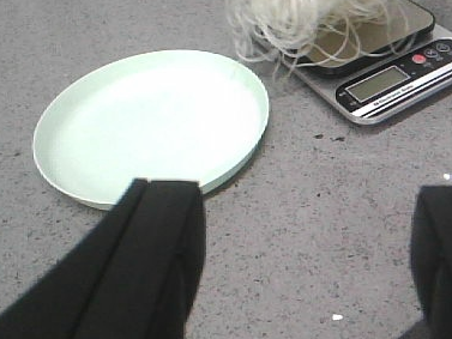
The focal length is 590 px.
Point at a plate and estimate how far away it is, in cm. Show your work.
Location: (175, 114)
Edges: (33, 146), (267, 107)
Size in pixels = sqrt((267 - 33)^2 + (146 - 107)^2) = 237 px
Real size: about 18.0 cm
Distance from the camera = focal length * real size / size in pixels = 590 * 18.0 / 237 = 44.8 cm
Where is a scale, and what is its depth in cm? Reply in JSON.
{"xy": [421, 58], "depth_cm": 51.5}
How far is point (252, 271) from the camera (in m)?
0.38
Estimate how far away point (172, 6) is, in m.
0.66
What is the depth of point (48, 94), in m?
0.54
